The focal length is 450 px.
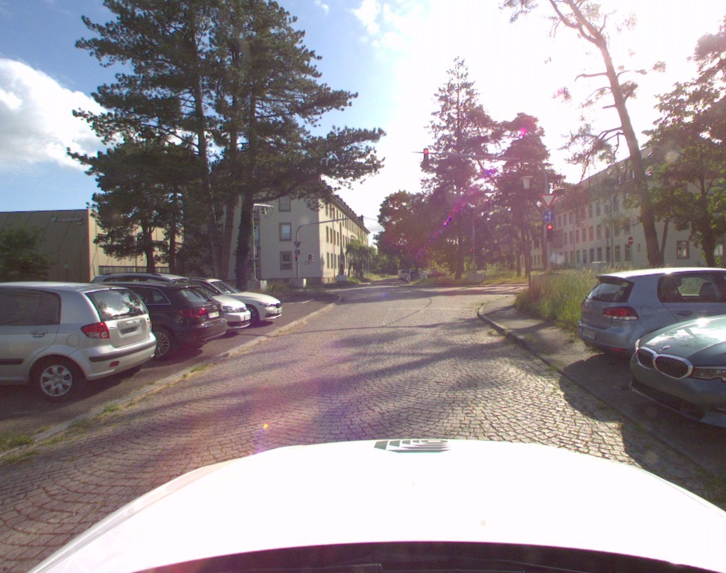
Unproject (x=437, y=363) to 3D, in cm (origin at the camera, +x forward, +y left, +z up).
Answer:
(735, -126, -124)

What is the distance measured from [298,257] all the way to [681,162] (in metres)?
40.2

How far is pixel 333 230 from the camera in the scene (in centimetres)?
6468

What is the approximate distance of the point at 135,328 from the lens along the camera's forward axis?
696cm

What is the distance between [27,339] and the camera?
242 inches

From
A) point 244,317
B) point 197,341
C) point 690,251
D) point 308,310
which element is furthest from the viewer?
point 690,251

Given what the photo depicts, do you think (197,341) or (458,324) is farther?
(458,324)

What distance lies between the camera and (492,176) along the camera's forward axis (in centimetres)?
4290

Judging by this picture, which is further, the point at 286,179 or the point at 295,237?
the point at 295,237

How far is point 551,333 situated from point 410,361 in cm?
380

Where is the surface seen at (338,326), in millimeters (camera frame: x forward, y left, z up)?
(12922, 623, -1096)

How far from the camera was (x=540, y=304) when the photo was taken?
12.6 m

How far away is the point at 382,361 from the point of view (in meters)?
7.59

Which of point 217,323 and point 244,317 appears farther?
point 244,317

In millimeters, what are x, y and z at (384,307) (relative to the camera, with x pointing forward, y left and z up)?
(19318, -1005, -854)

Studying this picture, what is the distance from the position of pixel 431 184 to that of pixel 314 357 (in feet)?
147

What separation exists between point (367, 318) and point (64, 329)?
9.54 metres

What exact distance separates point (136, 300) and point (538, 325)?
8545 mm

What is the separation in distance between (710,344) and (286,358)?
6446 millimetres

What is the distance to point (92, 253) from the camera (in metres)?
59.1

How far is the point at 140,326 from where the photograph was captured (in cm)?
708

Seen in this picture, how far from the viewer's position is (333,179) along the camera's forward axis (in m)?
27.9

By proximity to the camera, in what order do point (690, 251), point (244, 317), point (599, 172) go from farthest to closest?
point (690, 251)
point (599, 172)
point (244, 317)
